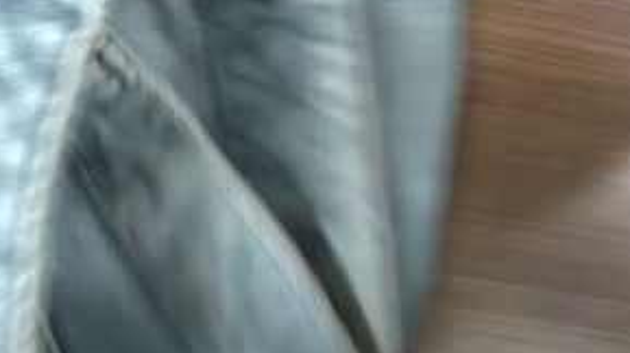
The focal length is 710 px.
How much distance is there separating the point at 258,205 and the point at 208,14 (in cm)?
6.9

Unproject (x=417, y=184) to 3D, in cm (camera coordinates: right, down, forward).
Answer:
(3.6, 0.3, 27.4)

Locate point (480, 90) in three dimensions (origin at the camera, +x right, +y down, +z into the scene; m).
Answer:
(0.058, -0.030, 0.276)

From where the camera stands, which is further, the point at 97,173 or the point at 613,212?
the point at 613,212

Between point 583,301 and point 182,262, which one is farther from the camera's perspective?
point 583,301

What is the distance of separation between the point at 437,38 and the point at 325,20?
42 mm

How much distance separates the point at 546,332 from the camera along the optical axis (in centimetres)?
29.8

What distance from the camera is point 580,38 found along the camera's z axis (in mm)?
282

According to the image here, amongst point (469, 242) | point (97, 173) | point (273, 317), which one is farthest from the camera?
point (469, 242)

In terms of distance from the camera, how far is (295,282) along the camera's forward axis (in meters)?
0.261

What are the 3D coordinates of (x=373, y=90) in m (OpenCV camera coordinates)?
(0.019, -0.030, 0.261)

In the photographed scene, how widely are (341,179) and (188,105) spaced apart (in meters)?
0.060

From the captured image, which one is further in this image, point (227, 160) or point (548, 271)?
point (548, 271)

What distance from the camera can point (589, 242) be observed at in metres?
0.296

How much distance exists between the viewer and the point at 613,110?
11.38 inches

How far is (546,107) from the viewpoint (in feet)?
0.928

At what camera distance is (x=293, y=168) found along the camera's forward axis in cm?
25.8

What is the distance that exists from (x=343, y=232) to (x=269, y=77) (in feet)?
0.204

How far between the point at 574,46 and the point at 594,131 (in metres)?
0.033

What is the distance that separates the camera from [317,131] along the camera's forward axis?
0.841 feet

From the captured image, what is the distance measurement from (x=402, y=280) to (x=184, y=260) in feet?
0.278

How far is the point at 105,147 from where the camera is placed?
0.237 m

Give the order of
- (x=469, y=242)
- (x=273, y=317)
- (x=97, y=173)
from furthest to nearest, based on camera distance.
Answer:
(x=469, y=242), (x=273, y=317), (x=97, y=173)
